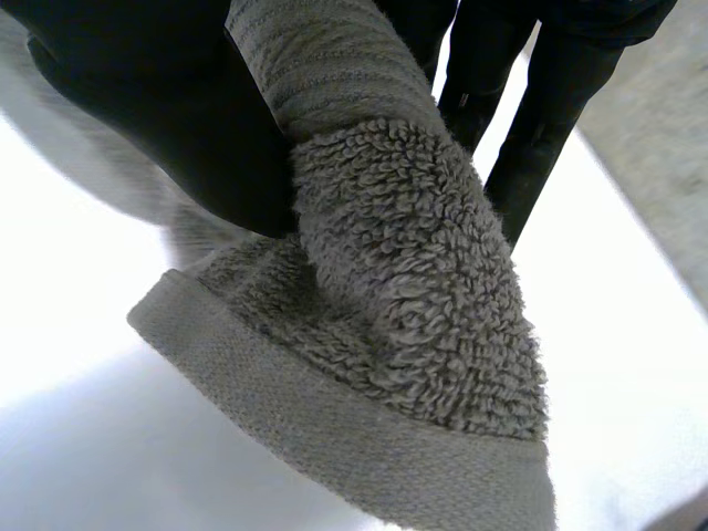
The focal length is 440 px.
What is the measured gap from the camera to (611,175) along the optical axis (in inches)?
24.17

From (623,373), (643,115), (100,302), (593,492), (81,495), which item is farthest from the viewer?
(643,115)

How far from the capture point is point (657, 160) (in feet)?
1.870

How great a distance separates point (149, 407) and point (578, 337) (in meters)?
0.340

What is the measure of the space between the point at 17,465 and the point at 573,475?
1.040 feet

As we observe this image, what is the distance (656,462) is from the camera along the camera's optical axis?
351 mm

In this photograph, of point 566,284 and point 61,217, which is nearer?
point 61,217

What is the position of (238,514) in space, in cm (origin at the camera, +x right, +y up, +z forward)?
(-4.8, -10.9, 18.7)

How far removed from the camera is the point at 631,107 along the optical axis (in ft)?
1.907

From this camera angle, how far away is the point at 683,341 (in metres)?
0.482

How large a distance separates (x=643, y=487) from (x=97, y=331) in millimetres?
388

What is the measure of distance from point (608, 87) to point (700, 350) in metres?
0.359

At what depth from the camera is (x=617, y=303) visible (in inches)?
17.43

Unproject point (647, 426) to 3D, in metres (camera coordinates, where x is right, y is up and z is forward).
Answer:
(0.254, -0.140, 0.368)

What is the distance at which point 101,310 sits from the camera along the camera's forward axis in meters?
0.197

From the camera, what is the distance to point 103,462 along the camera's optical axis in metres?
0.171

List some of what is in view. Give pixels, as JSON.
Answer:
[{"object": "towel", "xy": [409, 277]}]

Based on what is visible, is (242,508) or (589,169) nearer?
(242,508)
